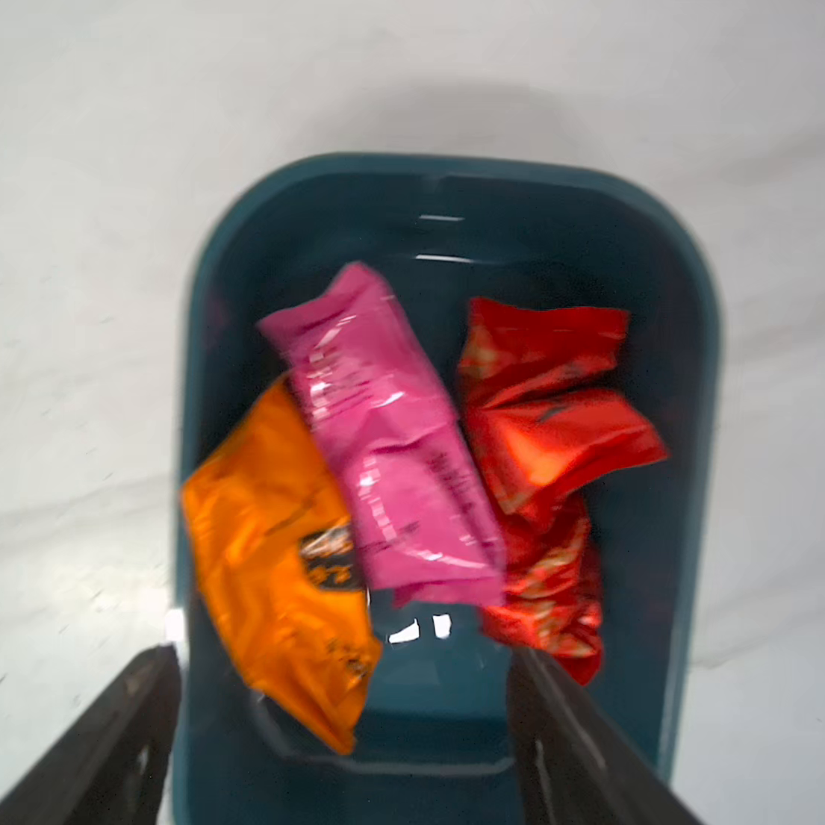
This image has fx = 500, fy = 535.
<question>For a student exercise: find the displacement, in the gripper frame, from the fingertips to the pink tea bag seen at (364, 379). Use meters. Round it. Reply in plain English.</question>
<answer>For the jaws to reach the pink tea bag seen at (364, 379), they need to travel 0.00 metres right, 0.02 metres up and 0.08 metres forward.</answer>
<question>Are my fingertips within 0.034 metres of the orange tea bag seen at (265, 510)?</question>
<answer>No</answer>
